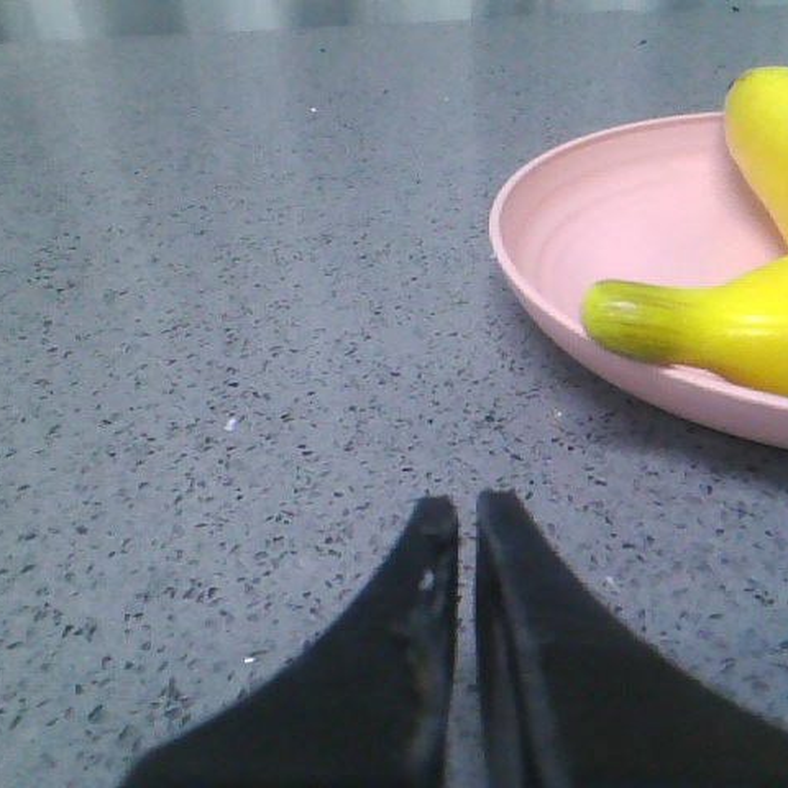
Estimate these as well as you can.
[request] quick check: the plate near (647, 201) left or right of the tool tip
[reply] It's right for the plate near (647, 201).
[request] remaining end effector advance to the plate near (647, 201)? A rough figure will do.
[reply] About 22 cm along the axis.
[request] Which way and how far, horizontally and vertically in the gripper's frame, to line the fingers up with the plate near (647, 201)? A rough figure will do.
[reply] Go 7 cm right and 2 cm up.
